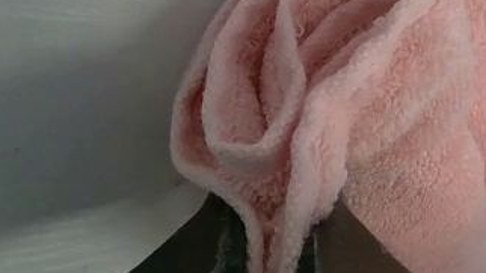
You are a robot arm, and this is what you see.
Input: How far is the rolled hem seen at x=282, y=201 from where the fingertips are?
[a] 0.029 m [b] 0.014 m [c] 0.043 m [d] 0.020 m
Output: c
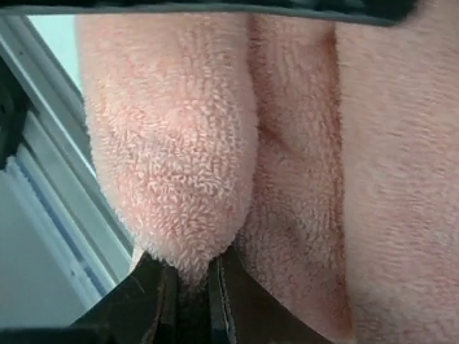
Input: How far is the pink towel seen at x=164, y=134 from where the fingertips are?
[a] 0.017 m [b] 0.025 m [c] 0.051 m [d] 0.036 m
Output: c
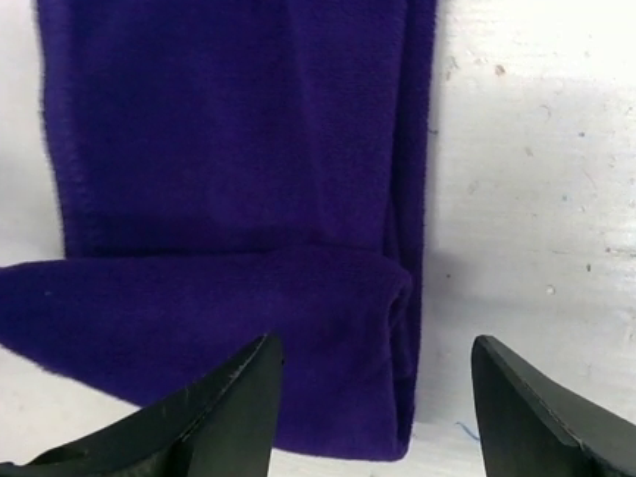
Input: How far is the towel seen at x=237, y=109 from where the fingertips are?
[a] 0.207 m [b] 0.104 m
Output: b
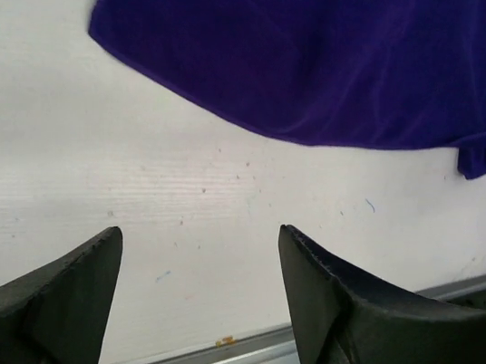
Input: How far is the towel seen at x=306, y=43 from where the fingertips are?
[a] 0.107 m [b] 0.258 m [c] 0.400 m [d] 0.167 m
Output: b
